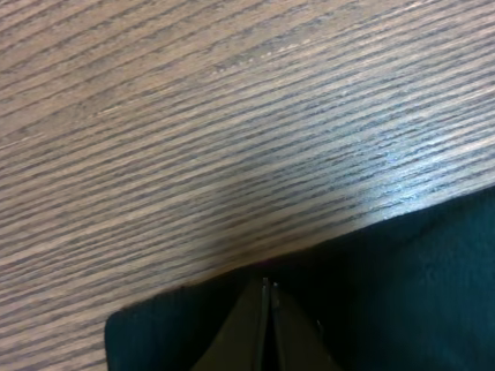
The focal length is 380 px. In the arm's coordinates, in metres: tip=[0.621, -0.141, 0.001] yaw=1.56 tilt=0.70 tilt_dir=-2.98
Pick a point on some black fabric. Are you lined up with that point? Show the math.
Black fabric: pixel (485, 284)
Where the gripper would land if it went straight down: (271, 294)
Error right in the picture ≈ 0.055 m
Error up in the picture ≈ 0.004 m
Picture right, in the arm's axes = (cos(yaw), sin(yaw)) = (cos(1.56), sin(1.56)) = (0.011, 1.000)
Picture up, in the arm's axes = (-sin(yaw), cos(yaw)) = (-1.000, 0.011)
Move = error right × picture right + error up × picture up = 0.055 × (0.011, 1.000) + 0.004 × (-1.000, 0.011) = (-0.003, 0.055) m
Target = tip + move = (0.621, -0.141) + (-0.003, 0.055) = (0.618, -0.086) m
Distance to move = √((-0.003)² + 0.055²) = 0.055 m
Lined up (within 0.02 m)? 0.055 ≥ 0.02, so no
